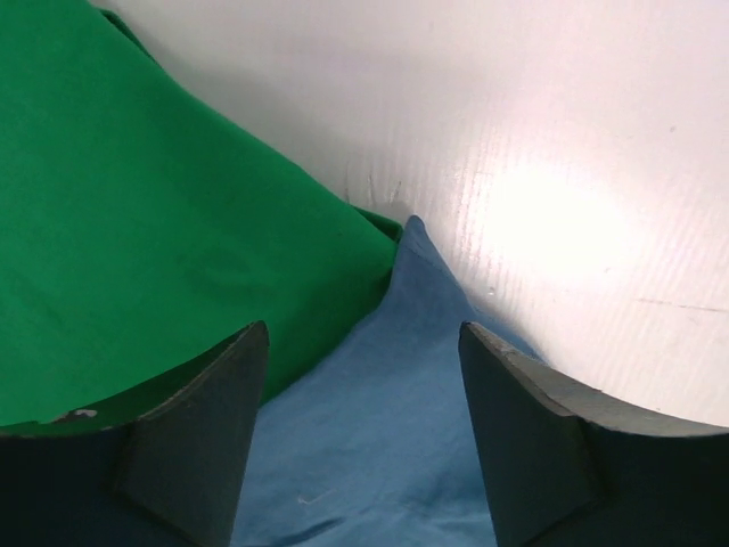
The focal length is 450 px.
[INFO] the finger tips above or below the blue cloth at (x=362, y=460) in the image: above
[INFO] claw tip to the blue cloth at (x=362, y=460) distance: 4.0 in
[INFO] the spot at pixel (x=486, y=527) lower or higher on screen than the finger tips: lower
